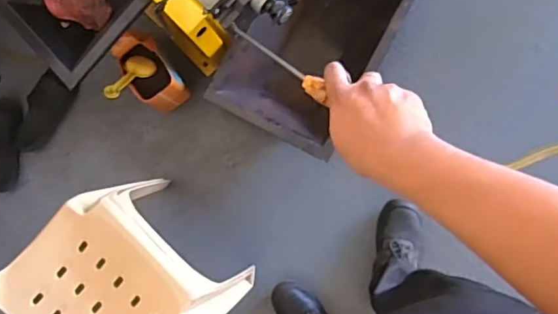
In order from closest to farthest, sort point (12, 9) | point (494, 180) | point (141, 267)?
1. point (494, 180)
2. point (141, 267)
3. point (12, 9)

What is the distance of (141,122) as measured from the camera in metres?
1.400

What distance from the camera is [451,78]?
4.488 feet

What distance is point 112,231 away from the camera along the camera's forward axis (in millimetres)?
954

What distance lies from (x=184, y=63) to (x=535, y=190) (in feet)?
3.594

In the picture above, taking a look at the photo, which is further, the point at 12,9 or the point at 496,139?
the point at 496,139

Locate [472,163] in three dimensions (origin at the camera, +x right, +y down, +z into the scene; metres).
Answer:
(0.146, 0.005, 0.416)

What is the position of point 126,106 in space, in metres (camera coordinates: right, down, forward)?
(-0.420, -0.139, 1.388)

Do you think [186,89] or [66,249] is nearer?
[66,249]

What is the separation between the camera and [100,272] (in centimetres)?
97.0

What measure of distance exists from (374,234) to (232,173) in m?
0.401

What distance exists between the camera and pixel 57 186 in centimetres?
140.3

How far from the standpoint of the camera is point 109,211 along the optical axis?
37.79 inches

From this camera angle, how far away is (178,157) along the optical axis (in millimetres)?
1405

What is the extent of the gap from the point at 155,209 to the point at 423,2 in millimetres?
870

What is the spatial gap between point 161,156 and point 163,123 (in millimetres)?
92

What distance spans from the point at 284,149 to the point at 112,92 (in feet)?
1.526

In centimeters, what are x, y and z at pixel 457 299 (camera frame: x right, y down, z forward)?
(18.7, 15.2, 58.0)

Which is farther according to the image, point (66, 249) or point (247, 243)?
point (247, 243)

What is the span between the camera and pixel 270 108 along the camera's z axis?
4.343 feet

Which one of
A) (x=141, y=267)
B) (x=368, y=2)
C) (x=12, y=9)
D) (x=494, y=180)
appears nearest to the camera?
(x=494, y=180)

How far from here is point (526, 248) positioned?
379mm

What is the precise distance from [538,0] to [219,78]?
81.7 cm
